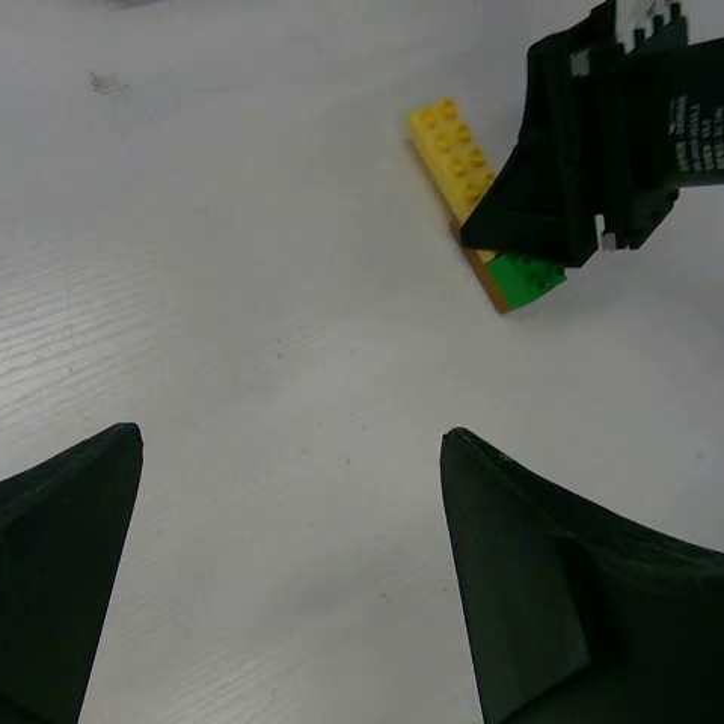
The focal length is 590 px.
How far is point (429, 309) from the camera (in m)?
0.343
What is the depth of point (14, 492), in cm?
9.8
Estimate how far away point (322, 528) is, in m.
0.310
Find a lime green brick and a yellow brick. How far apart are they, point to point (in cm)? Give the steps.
Lime green brick: at (522, 278), depth: about 32.8 cm
Yellow brick: at (453, 157), depth: about 33.2 cm
Gap in the image plane: about 7.8 cm
Depth gap = 33.2 - 32.8 = 0.4 cm
Straight-line distance = sqrt(gap in the image plane^2 + depth gap^2) = sqrt(7.8^2 + 0.4^2) = 7.8 cm
